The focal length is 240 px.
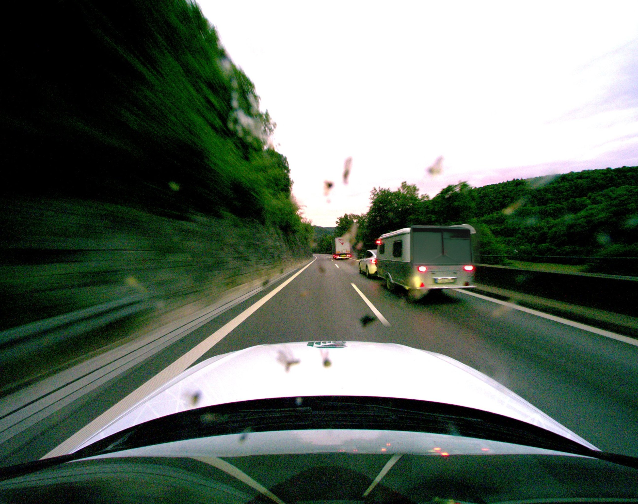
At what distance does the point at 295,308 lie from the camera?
6.60m

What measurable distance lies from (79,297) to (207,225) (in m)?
4.75

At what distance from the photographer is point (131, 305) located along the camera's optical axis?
4417 millimetres

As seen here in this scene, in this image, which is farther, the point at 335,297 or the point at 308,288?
the point at 308,288

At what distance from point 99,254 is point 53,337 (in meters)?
2.26

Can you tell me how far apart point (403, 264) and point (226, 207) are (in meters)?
8.46

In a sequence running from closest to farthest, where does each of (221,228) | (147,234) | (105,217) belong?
(105,217) → (147,234) → (221,228)

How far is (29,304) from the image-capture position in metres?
3.91

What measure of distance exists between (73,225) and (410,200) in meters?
63.8

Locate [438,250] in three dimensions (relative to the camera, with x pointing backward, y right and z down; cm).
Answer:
(-604, 290, 1)

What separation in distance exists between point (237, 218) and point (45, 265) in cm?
836

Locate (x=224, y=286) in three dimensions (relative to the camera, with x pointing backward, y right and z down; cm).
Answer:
(-836, -345, 122)

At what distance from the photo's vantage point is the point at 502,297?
22.8 feet

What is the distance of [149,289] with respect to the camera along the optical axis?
5072 millimetres

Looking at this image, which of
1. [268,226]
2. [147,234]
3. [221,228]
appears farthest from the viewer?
[268,226]

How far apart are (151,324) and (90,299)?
1075 mm

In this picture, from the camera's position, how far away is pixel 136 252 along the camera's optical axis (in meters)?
5.06

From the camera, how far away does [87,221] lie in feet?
15.3

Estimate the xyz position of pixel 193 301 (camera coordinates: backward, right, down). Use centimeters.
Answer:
(-634, -345, 133)

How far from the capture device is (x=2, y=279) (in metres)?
3.90

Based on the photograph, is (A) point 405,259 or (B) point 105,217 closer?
(B) point 105,217

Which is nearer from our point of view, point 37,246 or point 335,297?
point 37,246

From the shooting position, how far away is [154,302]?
5048mm
